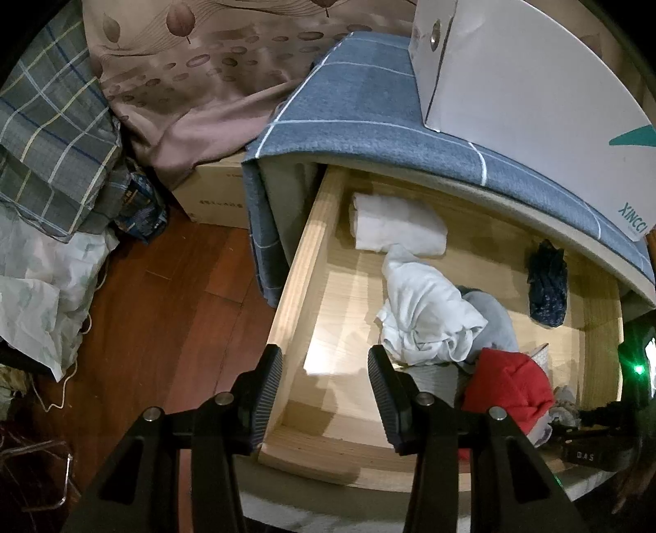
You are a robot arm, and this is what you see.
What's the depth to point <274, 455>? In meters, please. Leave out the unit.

0.123

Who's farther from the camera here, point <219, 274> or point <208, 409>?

point <219, 274>

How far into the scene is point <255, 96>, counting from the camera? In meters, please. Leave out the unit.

0.402

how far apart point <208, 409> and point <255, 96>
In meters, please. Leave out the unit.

0.546

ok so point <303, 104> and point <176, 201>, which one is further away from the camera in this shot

point <176, 201>

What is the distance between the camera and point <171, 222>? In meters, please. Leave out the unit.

0.673

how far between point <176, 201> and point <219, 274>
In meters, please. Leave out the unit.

0.337

